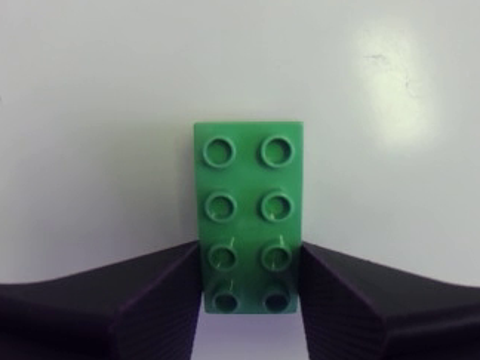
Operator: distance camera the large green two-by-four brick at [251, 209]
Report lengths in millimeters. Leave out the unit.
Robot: 106
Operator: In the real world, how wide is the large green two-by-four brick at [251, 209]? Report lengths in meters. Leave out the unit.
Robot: 0.033
